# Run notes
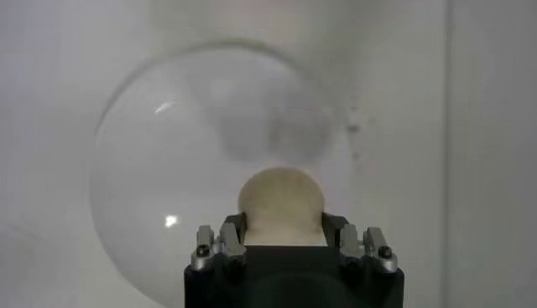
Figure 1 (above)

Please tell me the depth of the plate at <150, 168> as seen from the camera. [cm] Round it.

32

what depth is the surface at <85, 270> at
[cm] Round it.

31

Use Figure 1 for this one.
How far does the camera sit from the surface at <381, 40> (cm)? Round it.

38

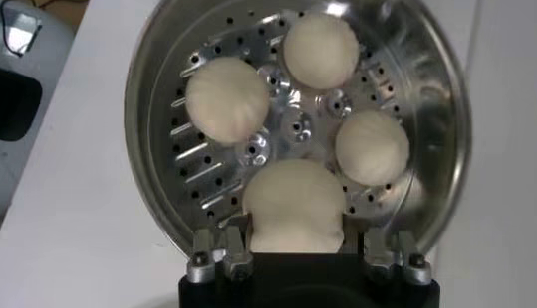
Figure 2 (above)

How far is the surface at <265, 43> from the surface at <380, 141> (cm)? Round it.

15

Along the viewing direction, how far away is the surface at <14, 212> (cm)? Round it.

41

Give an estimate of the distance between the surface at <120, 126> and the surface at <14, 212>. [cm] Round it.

16

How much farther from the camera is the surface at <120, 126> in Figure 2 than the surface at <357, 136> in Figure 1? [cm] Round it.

6

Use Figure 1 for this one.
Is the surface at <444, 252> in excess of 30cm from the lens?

Yes

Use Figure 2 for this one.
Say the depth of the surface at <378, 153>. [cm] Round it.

30

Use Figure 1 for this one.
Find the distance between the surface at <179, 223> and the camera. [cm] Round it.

33

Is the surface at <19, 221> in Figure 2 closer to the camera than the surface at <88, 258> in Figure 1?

No

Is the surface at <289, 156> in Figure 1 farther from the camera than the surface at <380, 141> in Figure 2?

Yes

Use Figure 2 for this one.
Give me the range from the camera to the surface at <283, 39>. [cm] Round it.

33

